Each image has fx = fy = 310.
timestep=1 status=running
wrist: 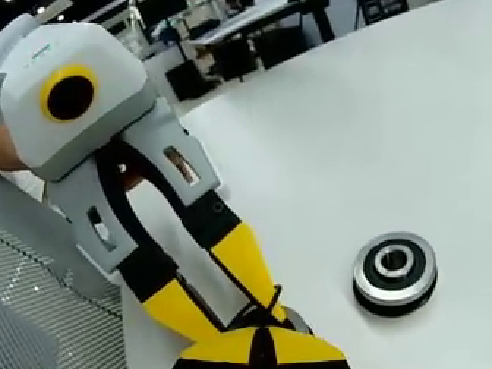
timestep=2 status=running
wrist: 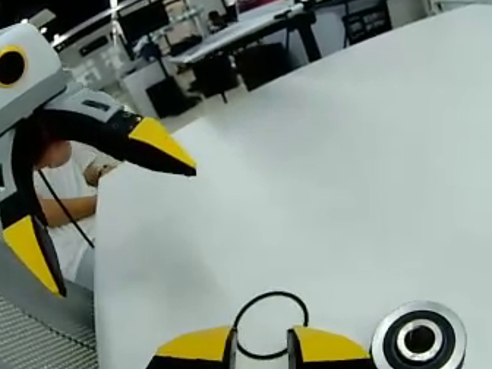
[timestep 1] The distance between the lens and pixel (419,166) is 20.3cm.
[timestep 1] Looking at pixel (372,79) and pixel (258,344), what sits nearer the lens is pixel (258,344).
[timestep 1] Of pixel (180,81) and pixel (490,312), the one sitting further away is pixel (180,81).
